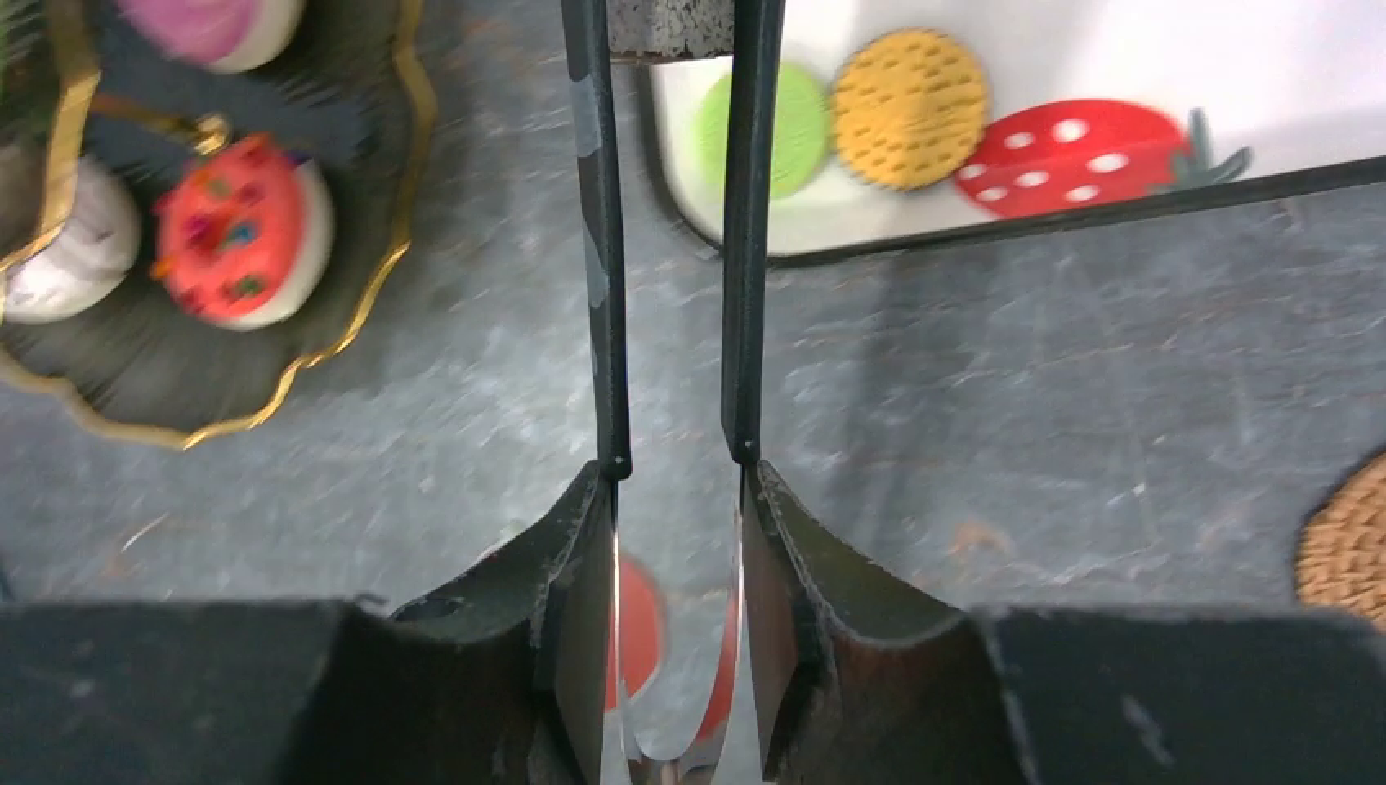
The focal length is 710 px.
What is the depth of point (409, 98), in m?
0.26
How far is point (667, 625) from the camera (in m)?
0.27
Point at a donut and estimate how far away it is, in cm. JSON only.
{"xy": [247, 208], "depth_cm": 25.1}
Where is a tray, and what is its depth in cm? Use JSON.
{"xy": [160, 380], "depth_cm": 28.6}
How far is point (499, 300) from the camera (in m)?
0.27
